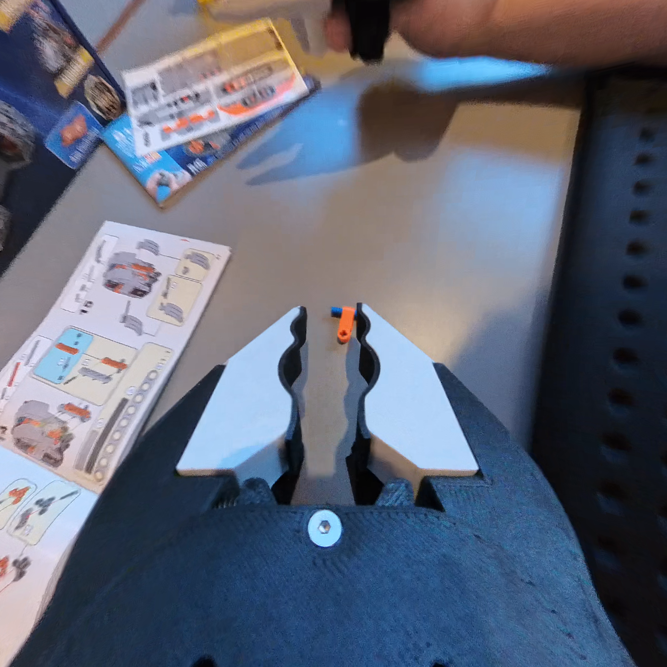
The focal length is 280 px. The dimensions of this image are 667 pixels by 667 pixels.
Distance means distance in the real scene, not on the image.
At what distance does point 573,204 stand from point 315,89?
0.778ft

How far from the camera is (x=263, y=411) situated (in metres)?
0.08

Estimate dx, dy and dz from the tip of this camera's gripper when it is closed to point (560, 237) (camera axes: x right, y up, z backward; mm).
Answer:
(153, 50, -35)

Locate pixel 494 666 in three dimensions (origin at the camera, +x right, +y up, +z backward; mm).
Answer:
(21, -44, -37)

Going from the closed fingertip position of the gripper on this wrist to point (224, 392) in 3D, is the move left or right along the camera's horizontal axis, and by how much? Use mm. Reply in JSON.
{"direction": "left", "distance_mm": 32}

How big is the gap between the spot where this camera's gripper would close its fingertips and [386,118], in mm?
195

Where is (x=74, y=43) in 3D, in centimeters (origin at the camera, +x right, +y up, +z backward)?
(-21.8, 24.4, -23.6)

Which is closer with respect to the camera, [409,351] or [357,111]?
[409,351]

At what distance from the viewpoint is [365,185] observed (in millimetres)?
221

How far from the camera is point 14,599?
0.15m

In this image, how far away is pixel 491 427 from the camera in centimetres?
7.2

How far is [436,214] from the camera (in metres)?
0.20

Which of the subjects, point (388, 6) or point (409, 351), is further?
point (388, 6)

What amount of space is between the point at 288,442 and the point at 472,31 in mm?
284

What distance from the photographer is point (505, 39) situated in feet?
0.63

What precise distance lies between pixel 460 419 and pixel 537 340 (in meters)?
0.13

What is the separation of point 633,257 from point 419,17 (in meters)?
0.20

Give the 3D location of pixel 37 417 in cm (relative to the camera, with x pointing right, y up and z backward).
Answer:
(-19.9, -5.6, -18.8)

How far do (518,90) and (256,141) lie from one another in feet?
0.73

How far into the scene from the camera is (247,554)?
4.7 cm

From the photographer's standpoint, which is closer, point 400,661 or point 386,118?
point 400,661

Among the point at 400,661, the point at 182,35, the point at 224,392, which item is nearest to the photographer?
the point at 400,661

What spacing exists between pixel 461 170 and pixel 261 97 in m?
0.20

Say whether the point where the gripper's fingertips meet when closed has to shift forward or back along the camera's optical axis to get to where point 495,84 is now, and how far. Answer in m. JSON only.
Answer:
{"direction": "forward", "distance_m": 0.081}

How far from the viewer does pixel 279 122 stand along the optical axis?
0.832ft

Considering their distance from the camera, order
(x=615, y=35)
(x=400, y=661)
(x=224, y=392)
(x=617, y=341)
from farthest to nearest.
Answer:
(x=615, y=35)
(x=617, y=341)
(x=224, y=392)
(x=400, y=661)

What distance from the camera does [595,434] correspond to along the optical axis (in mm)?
134
